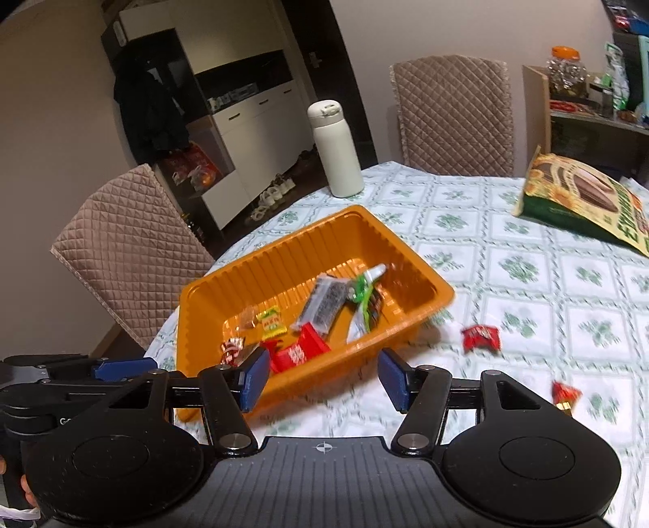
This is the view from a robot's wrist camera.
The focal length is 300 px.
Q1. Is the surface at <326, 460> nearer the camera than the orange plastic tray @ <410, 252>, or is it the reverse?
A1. The surface at <326, 460>

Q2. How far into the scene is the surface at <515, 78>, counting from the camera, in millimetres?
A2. Approx. 811mm

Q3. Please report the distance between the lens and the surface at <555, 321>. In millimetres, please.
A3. Approx. 251mm

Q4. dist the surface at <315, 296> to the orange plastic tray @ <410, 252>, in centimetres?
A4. Approx. 12.1cm

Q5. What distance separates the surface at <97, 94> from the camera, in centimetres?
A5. Approx. 134.5cm

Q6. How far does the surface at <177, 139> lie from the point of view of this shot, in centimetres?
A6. Approx. 184.1cm

